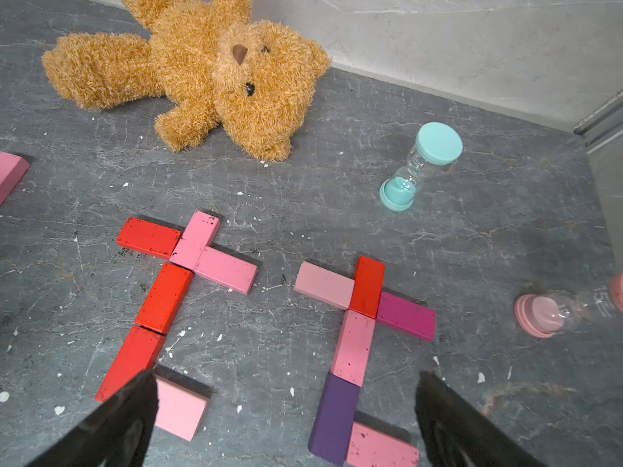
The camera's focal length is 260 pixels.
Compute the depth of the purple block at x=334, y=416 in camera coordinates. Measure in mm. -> 234 mm
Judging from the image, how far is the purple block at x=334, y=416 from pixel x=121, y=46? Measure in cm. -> 43.3 cm
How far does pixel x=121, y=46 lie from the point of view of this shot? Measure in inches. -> 11.3 in
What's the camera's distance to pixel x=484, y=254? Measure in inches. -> 13.4 in
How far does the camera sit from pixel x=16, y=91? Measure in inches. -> 12.7 in
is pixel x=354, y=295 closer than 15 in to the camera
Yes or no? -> yes
